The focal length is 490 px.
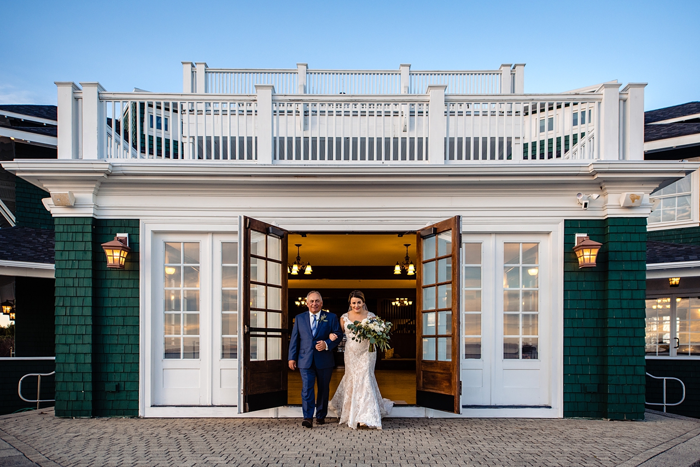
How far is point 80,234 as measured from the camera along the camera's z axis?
616 cm

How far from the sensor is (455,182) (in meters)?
6.23

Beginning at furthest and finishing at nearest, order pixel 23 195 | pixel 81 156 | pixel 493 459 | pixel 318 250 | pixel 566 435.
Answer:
pixel 318 250
pixel 23 195
pixel 81 156
pixel 566 435
pixel 493 459

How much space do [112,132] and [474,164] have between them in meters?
4.72

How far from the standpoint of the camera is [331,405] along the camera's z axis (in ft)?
20.0

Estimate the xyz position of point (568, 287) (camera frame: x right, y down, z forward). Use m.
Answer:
(2.79, 0.69, 6.23)

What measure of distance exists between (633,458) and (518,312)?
2.18 metres

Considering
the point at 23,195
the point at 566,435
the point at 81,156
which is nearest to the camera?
the point at 566,435

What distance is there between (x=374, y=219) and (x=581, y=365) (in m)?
3.20

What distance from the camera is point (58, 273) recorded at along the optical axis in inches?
242

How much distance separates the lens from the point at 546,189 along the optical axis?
630 centimetres

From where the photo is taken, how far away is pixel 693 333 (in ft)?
30.5

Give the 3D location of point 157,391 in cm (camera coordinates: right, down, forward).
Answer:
(-246, 202, 623)

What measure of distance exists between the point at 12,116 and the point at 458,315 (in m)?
10.2

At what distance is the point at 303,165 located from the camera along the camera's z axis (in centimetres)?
607

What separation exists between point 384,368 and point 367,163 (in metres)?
7.51

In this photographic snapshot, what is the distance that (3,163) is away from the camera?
566cm

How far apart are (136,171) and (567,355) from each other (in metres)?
5.87

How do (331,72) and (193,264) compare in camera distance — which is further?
(331,72)

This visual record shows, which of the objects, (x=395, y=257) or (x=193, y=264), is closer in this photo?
(x=193, y=264)

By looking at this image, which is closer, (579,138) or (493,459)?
(493,459)

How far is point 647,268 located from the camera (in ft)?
27.8

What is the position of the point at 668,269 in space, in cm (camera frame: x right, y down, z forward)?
(548, 61, 842)
